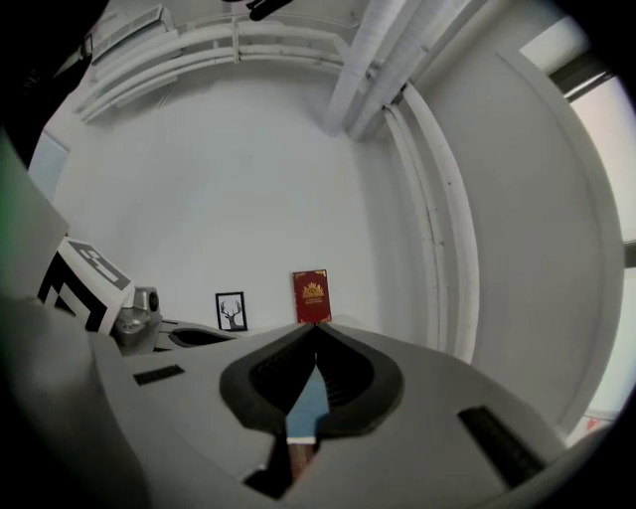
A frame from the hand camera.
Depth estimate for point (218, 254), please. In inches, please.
Approximately 27.4 in.

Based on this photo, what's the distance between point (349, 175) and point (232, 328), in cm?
Approximately 113.5 cm.

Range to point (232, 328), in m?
Approximately 0.648 m.

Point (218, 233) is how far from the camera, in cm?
Approximately 70.7 cm.

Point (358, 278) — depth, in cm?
Approximately 85.4 cm.

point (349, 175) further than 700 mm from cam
Yes.

